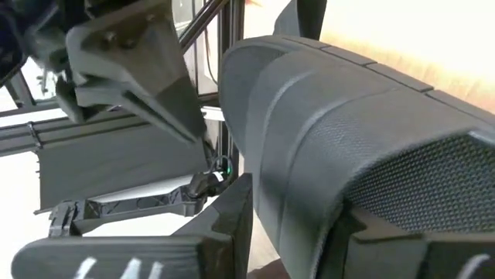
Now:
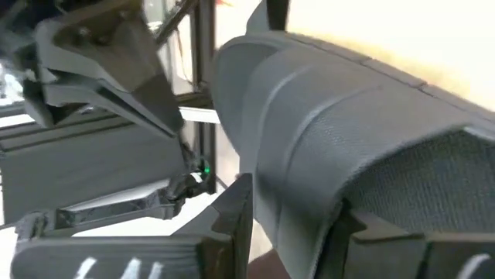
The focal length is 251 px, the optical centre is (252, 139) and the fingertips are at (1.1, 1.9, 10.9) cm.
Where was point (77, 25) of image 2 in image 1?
[104, 30]
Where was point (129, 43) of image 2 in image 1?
[154, 46]
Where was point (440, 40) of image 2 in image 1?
out of view
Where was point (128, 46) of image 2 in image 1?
[153, 50]
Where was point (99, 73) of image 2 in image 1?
[124, 77]
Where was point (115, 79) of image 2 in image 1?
[139, 83]
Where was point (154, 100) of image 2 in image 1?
[176, 104]
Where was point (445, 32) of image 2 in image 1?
out of view
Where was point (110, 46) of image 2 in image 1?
[137, 49]
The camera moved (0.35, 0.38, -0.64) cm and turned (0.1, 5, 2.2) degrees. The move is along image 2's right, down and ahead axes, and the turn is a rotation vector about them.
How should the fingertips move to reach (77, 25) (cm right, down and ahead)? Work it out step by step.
In image 1: (104, 30)
Lens distortion: small
Without the rotation = (104, 30) rotated by (-0.1, -5, -2.2) degrees = (68, 31)
Shift in x = 68 - 77 = -9 px, too small to triangulate
Depth ~ 10.8 cm
Right of the camera = (x - centre x) * depth / focal length = (77 - 252) * 10.8 / 251 = -7.5 cm
Down from the camera = (y - centre y) * depth / focal length = (25 - 139) * 10.8 / 251 = -4.9 cm
Offset = (right, down, depth) - fingertips = (-7.5, -4.9, 10.8) - (1.1, 1.9, 10.9) = (-8.6, -6.8, -0.1) cm
Would closing now pinch that exact spot? no
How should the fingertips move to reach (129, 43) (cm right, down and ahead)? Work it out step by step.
In image 1: (154, 46)
Lens distortion: small
Without the rotation = (154, 46) rotated by (-0.1, -5, -2.2) degrees = (124, 47)
Shift in x = 124 - 129 = -5 px, too small to triangulate
Depth ~ 11.6 cm
Right of the camera = (x - centre x) * depth / focal length = (129 - 252) * 11.6 / 251 = -5.7 cm
Down from the camera = (y - centre y) * depth / focal length = (43 - 139) * 11.6 / 251 = -4.4 cm
Offset = (right, down, depth) - fingertips = (-5.7, -4.4, 11.6) - (1.1, 1.9, 10.9) = (-6.8, -6.3, 0.7) cm
Would closing now pinch that exact spot? no
